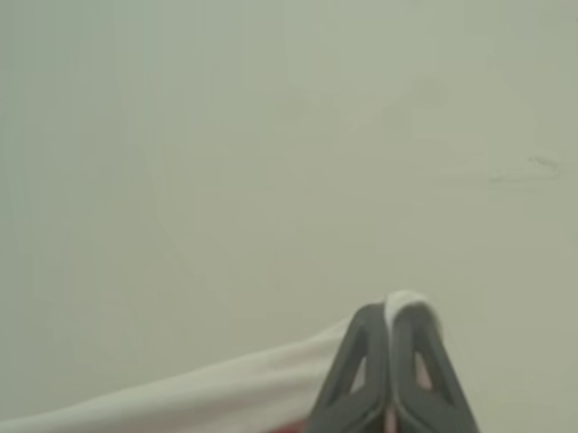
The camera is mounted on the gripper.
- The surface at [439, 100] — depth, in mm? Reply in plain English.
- It's roughly 450mm from the lens.
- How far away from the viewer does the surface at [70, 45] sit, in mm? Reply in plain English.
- Approximately 558mm.
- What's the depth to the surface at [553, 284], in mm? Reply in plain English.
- Close to 394mm.
